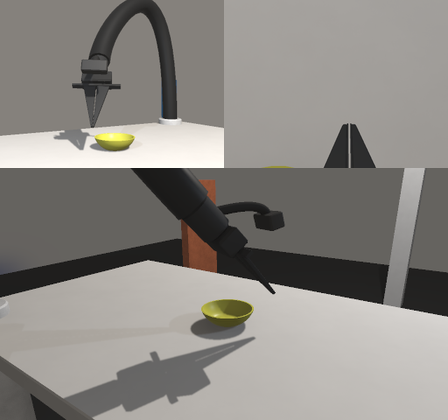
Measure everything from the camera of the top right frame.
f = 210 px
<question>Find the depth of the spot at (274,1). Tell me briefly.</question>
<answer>Roughly 19.6 cm.</answer>
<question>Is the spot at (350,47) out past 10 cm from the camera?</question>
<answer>yes</answer>
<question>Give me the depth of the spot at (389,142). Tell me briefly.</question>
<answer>I'd say 15.6 cm.</answer>
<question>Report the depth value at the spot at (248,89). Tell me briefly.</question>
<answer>About 17.2 cm.</answer>
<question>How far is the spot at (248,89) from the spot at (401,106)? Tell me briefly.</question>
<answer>Roughly 12.2 cm.</answer>
